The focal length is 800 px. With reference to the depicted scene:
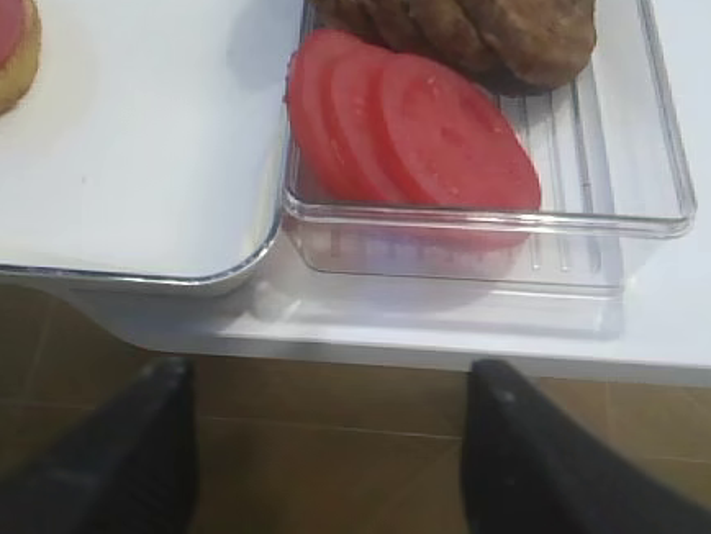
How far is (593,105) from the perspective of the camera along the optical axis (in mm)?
347

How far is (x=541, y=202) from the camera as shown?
0.320 m

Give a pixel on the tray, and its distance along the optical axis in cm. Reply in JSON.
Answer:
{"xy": [236, 264], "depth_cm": 27.1}

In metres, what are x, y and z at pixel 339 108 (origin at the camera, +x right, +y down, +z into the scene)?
(-0.005, -0.053, 0.266)

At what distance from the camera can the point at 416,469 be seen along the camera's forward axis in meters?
1.059

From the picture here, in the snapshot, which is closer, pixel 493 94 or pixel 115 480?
pixel 115 480

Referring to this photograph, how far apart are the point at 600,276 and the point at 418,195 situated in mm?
85

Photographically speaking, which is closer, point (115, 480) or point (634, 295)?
point (115, 480)

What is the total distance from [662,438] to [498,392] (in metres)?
1.077

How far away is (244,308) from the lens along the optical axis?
292 mm

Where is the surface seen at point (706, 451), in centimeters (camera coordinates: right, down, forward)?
(46.3, 24.3, 107.9)

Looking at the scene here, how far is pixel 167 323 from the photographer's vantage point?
0.951 ft

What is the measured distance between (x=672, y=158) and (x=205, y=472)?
2.911 feet

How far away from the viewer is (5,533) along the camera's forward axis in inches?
2.72

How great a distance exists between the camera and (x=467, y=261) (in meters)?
0.288

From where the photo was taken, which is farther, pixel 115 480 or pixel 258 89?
pixel 258 89

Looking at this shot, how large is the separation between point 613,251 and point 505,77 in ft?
0.277

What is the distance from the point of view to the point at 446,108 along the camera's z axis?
299 millimetres

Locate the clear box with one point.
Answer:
(659, 130)
